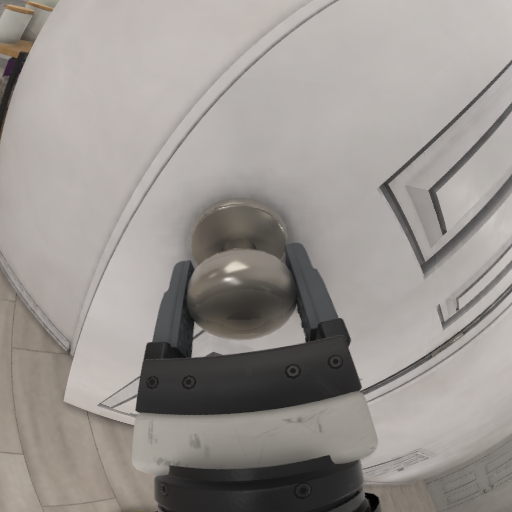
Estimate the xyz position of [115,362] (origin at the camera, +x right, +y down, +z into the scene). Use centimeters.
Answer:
(-19.7, 15.0, 25.5)

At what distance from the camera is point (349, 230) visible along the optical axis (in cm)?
15.1

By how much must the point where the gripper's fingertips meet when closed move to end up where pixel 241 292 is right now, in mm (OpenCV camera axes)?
(4, 10, -40)

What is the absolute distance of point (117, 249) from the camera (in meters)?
0.142

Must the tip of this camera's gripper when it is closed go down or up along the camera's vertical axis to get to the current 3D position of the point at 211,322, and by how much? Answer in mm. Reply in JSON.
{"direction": "down", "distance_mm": 26}

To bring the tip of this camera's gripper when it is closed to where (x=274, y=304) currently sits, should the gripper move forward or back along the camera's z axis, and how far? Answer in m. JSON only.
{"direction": "back", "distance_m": 0.035}

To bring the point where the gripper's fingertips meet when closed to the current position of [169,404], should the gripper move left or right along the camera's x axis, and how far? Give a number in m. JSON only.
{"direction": "left", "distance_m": 0.016}

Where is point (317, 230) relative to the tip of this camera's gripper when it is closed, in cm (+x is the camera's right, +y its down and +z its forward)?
(5.1, -2.1, 1.9)

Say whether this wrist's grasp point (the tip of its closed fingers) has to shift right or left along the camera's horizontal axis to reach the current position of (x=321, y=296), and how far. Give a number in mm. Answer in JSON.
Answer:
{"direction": "right", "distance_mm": 37}

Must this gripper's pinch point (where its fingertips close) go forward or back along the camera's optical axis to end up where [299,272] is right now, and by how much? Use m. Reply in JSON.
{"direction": "back", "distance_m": 0.024}

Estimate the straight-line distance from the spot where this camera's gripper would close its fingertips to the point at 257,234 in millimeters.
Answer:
20

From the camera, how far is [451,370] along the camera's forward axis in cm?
40.5

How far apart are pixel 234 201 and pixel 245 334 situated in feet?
0.234

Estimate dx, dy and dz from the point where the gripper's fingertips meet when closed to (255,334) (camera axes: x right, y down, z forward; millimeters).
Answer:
(9, 33, -27)

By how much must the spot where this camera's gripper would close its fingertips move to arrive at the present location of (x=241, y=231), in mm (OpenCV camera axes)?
(1, -18, 1)

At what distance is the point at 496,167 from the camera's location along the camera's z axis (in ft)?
0.387

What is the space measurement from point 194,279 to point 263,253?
0.032 meters

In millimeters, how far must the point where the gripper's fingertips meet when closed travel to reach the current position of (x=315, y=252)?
61

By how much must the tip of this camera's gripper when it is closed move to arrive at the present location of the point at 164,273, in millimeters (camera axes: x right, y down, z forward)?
(-58, 9, 30)

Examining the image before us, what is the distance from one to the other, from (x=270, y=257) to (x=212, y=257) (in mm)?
25
